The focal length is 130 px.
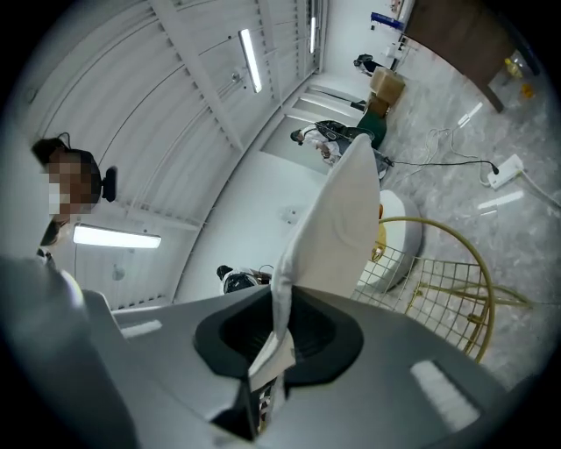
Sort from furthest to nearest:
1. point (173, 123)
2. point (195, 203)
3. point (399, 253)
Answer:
1. point (195, 203)
2. point (173, 123)
3. point (399, 253)

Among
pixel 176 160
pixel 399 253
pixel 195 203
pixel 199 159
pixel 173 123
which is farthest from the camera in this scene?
pixel 195 203

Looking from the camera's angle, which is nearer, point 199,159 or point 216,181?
point 199,159

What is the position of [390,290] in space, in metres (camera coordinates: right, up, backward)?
(0.882, -0.571, -0.828)

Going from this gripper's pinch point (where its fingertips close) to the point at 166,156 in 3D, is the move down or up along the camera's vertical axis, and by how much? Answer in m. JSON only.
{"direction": "up", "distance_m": 0.947}

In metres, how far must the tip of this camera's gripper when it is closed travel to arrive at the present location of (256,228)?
2.47

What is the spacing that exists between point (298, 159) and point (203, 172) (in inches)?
76.81

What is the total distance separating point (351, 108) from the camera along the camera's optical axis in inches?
116.12

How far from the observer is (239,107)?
2102 millimetres

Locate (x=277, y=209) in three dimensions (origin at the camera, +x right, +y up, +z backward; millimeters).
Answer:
(-98, 230, -2546)

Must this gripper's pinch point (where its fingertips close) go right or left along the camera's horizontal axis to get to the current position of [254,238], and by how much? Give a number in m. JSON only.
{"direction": "left", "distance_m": 0.528}

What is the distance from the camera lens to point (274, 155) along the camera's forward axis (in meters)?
2.79

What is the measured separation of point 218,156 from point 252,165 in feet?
2.48

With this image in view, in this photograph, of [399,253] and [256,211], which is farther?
[256,211]

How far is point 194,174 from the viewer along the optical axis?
202.2cm

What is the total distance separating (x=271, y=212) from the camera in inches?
100.21

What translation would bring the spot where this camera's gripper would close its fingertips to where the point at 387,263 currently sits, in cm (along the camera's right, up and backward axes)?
(78.1, -26.3, -70.0)

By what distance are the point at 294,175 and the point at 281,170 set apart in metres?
0.29

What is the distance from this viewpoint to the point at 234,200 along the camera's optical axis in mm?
2673

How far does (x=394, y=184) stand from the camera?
4.431ft

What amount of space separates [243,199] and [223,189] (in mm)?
545

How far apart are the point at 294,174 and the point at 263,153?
0.91m

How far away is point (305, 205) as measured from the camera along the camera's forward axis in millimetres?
2502

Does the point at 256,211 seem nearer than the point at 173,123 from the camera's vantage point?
No

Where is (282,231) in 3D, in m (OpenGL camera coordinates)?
(0.003, -0.189, -2.462)

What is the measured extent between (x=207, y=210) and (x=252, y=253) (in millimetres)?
1275

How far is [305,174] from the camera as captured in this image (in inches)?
103.32
